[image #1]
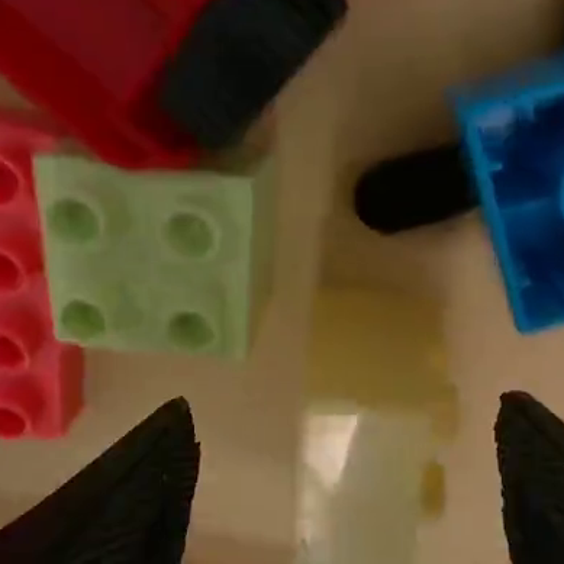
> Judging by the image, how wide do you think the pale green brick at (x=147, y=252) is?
about 3.2 centimeters
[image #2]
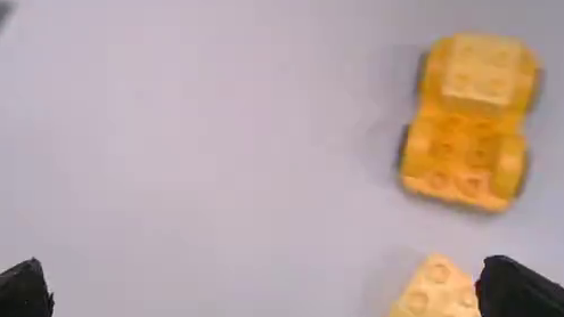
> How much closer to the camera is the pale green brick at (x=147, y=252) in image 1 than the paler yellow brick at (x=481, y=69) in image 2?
14.2 centimeters
